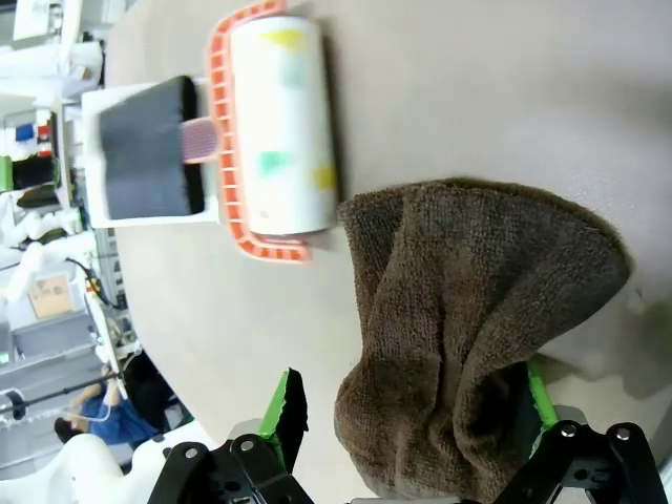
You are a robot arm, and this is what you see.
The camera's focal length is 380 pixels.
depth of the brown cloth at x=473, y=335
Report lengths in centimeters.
About 12.7cm.

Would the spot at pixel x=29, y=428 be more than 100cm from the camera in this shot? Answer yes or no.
yes

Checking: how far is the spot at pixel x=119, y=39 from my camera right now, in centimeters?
Looks like 43.1cm.

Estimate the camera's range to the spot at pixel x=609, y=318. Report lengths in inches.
4.1in.

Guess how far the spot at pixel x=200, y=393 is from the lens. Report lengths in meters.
0.455m, roughly.

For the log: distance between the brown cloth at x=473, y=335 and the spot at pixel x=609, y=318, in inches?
Around 2.0in, point to point.

